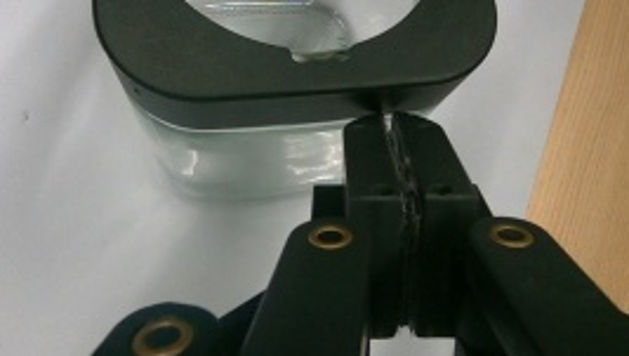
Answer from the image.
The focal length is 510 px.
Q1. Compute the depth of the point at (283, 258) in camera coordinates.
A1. 0.071 m.

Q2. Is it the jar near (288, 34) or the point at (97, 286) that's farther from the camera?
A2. The jar near (288, 34) is further.

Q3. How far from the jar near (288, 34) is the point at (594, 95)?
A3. I'd say 0.133 m.

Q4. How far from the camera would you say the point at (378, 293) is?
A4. Around 0.083 m.

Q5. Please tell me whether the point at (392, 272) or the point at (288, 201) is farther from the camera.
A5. My answer is the point at (288, 201).

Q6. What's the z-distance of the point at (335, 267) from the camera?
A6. Somewhere near 0.069 m.

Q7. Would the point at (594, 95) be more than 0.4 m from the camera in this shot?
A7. No

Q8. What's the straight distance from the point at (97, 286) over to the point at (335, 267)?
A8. roughly 0.109 m

